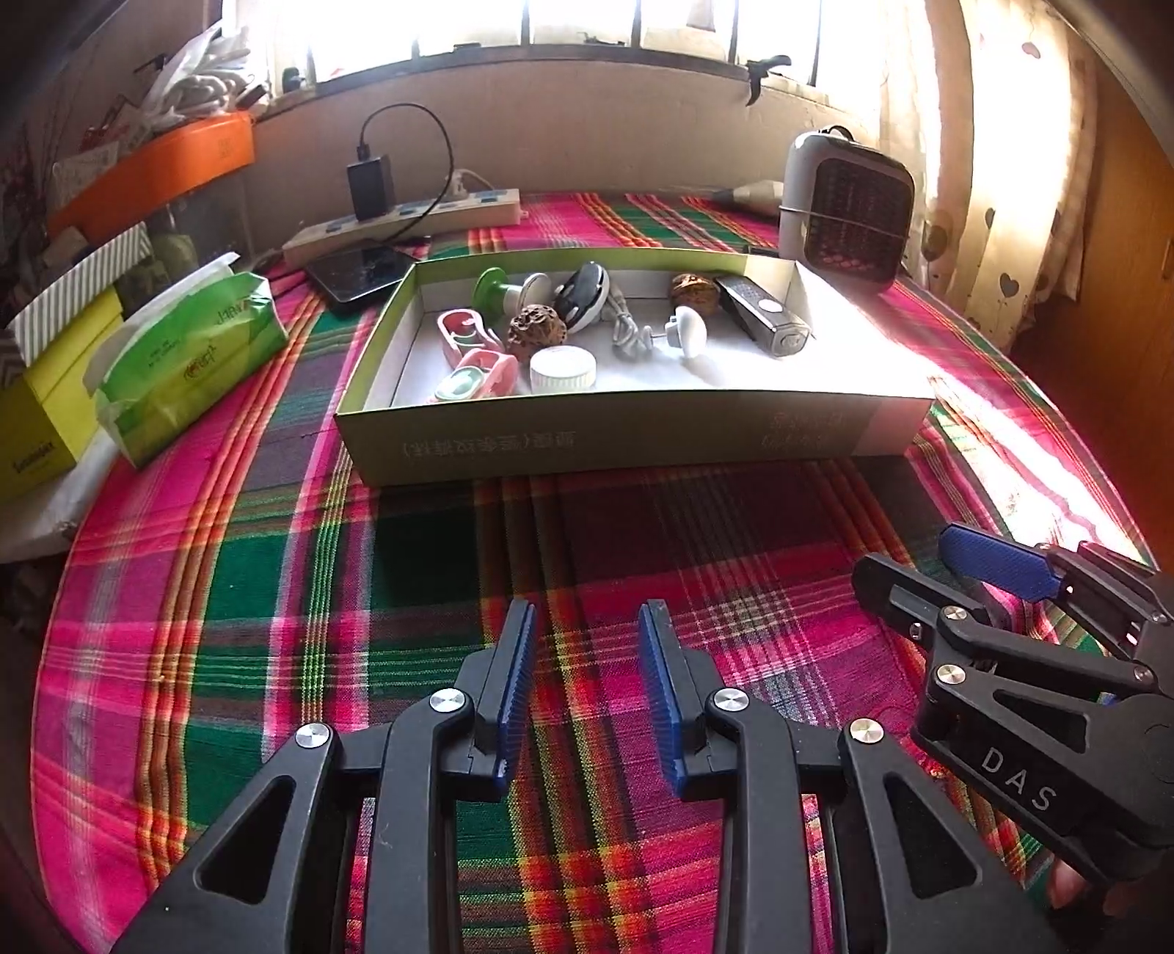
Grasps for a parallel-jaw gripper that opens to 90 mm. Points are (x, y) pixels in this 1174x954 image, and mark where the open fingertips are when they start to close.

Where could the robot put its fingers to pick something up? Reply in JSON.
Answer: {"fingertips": [[641, 324], [731, 377]]}

